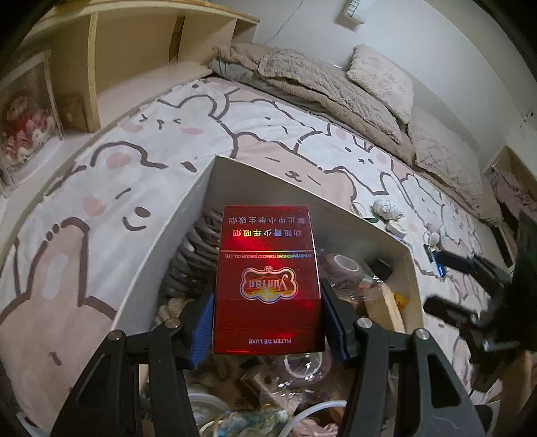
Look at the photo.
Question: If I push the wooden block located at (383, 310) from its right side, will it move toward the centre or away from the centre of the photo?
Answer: toward the centre

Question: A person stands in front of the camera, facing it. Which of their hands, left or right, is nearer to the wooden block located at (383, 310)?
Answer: left

